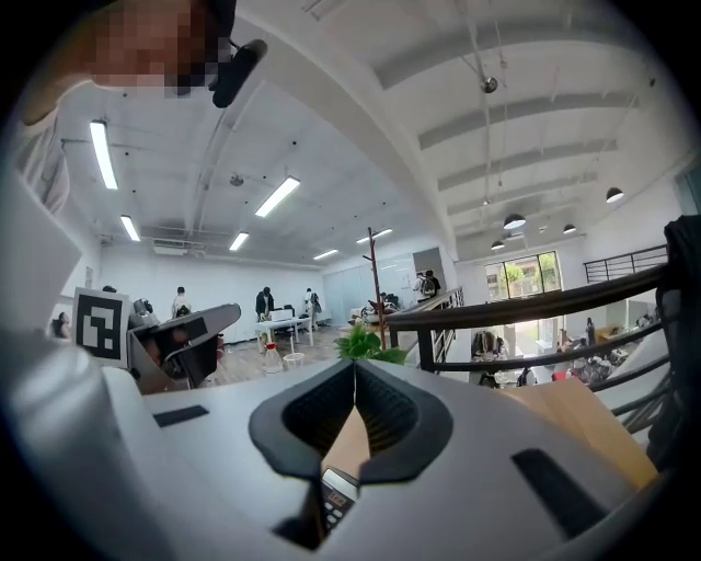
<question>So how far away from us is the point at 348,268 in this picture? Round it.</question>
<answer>7.0 m</answer>
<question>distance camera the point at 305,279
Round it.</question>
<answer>7.3 m</answer>
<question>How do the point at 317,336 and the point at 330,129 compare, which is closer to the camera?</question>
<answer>the point at 330,129</answer>
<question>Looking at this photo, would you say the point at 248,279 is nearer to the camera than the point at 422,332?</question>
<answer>nope</answer>
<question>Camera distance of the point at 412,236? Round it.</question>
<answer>5.5 m</answer>
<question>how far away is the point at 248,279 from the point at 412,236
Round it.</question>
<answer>6.1 m</answer>
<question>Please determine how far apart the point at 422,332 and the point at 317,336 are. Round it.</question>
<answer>5.2 m</answer>
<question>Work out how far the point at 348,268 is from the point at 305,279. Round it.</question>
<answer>2.1 m</answer>
